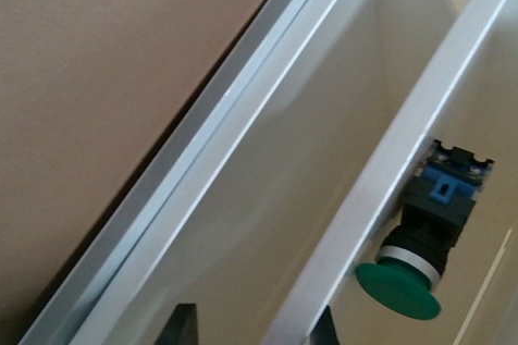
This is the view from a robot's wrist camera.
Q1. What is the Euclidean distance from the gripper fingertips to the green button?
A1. approx. 2.5 in

